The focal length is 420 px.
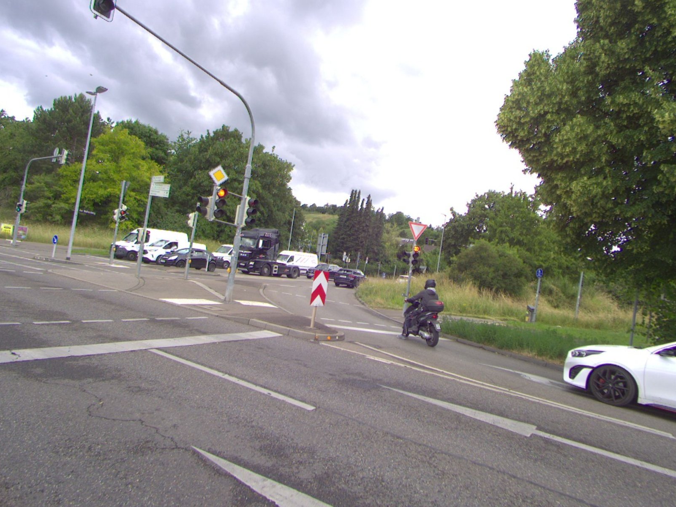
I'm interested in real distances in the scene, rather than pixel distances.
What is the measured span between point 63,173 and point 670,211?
175 feet

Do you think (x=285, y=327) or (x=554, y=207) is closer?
(x=285, y=327)

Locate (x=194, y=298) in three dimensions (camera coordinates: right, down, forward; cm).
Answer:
(-428, 129, 1254)

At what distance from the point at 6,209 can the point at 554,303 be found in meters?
62.1

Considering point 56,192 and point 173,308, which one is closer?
point 173,308

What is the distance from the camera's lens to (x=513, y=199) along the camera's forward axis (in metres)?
36.0

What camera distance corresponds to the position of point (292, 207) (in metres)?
72.7

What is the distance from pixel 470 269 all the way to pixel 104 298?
852 inches

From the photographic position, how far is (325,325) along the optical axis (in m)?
11.1

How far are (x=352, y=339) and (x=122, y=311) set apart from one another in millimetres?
4902

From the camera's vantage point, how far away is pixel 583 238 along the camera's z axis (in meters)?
11.9

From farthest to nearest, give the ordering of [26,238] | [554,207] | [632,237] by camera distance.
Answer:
[26,238] → [554,207] → [632,237]

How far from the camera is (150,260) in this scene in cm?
2994

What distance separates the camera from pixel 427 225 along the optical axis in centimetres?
1787

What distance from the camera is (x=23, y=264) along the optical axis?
53.8 feet

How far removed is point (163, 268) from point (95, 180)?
102ft

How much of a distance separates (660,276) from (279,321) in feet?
34.2

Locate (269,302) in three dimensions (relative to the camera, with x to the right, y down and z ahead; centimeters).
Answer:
(-232, 161, 1412)

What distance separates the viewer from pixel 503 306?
76.4 feet

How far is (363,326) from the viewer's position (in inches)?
495

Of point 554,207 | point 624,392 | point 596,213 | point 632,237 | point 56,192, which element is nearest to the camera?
point 624,392

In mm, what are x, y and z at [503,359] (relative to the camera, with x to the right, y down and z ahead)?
(4152, 2559, 10291)

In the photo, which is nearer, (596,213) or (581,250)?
(596,213)
